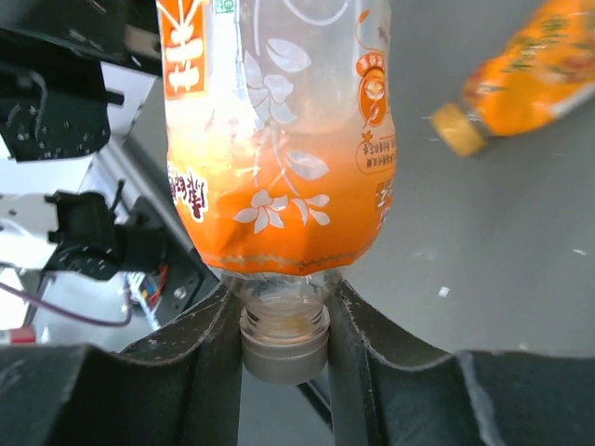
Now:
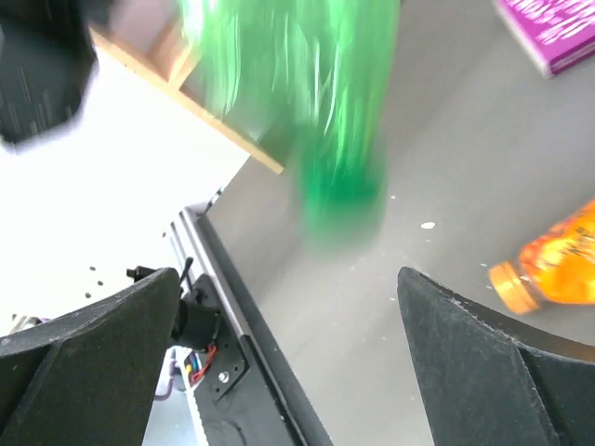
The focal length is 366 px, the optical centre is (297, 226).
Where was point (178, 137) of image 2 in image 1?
hidden
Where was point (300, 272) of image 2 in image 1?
hidden
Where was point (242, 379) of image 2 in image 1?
[199, 291]
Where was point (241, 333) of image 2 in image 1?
[190, 247]
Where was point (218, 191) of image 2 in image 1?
[140, 106]
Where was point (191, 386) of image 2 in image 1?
[151, 309]
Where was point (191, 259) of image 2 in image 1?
[121, 182]
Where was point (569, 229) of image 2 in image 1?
[511, 43]
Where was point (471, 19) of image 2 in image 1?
out of view
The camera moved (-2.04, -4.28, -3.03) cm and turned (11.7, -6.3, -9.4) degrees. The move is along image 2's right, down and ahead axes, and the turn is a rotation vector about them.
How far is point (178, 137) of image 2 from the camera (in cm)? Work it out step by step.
Same point in image 1: hidden, so can't triangulate
Depth by eye ~ 68.2 cm
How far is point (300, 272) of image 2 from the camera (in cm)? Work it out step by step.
Same point in image 1: hidden, so can't triangulate
Depth by eye ~ 47.3 cm
